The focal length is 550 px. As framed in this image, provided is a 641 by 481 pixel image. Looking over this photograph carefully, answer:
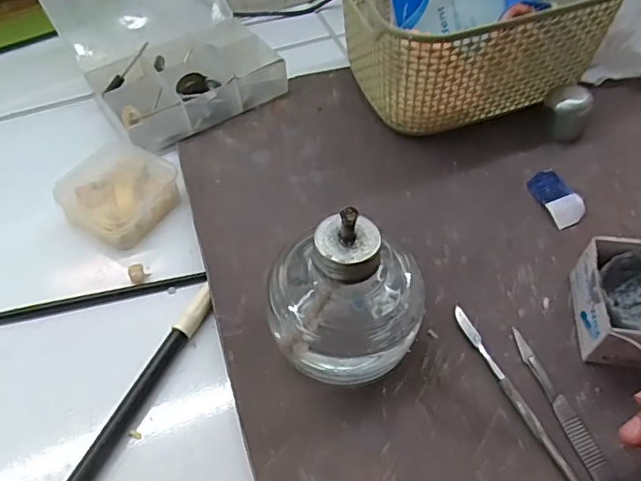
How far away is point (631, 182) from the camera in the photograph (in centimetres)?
34.3

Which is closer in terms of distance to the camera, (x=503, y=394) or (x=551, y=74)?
(x=503, y=394)

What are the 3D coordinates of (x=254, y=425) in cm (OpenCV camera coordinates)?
(-3.0, 8.6, 25.4)

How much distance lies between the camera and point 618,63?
1.264 feet

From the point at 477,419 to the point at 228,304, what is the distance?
0.449 feet

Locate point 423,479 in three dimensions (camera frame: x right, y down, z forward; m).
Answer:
(0.046, 0.107, 0.242)

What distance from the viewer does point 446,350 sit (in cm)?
27.7

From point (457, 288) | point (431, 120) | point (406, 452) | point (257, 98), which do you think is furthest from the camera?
point (257, 98)

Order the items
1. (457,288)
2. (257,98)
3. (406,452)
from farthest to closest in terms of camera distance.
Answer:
1. (257,98)
2. (457,288)
3. (406,452)

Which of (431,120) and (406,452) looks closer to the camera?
(406,452)

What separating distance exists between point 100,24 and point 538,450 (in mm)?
376

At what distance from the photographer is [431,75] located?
315 mm

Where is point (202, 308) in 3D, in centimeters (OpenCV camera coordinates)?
(-6.1, 3.6, 28.8)

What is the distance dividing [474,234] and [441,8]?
6.70 inches

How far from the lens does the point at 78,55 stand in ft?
1.239

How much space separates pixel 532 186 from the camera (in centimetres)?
33.9

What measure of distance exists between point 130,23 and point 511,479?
0.371 metres

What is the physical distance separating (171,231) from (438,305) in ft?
0.521

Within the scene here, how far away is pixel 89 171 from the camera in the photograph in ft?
1.104

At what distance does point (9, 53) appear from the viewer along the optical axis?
1.359 feet

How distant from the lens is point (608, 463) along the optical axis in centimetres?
24.2

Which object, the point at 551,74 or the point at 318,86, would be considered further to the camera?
the point at 318,86
